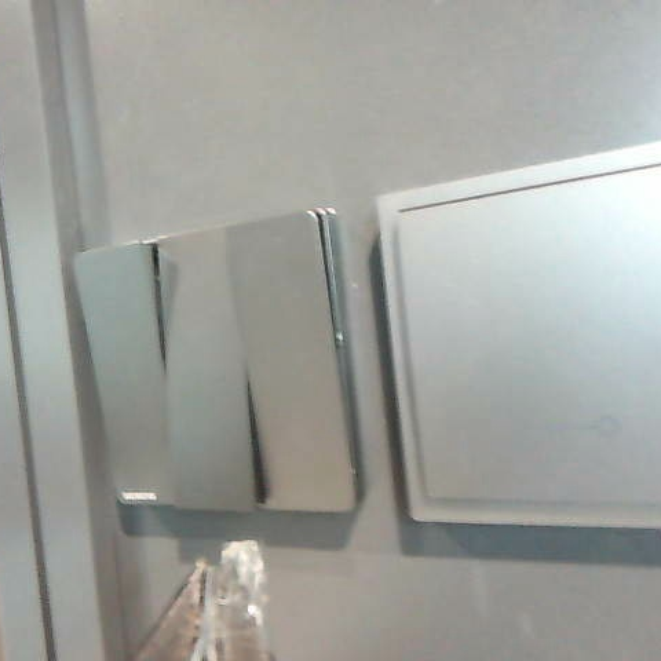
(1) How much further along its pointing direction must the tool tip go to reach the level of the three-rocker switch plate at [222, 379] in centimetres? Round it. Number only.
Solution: 8
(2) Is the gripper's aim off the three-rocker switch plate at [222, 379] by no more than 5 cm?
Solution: yep
